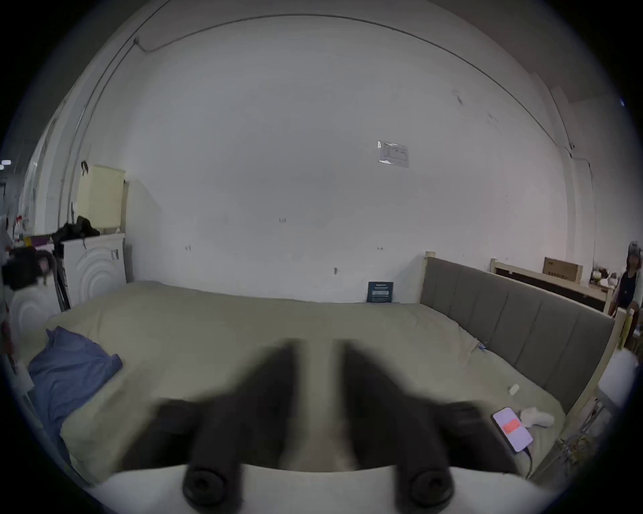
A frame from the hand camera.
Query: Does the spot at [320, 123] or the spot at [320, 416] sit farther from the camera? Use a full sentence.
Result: Comparing how far the spot at [320, 123] and the spot at [320, 416] are from the camera, the farther is the spot at [320, 123].
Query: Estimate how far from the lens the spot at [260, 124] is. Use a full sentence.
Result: The spot at [260, 124] is at a depth of 98.9 centimetres.
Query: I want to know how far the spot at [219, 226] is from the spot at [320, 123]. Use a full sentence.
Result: distance from the spot at [219, 226] to the spot at [320, 123] is roughly 91.5 centimetres
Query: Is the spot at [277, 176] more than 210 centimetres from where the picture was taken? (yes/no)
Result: no
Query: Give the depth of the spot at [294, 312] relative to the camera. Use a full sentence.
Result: The camera is separated from the spot at [294, 312] by 94.0 centimetres.
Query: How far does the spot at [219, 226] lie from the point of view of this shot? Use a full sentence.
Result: In camera coordinates, the spot at [219, 226] has a depth of 106.8 centimetres.
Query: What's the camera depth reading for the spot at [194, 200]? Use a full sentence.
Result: Along the camera's viewing axis, the spot at [194, 200] is 102.6 centimetres out.
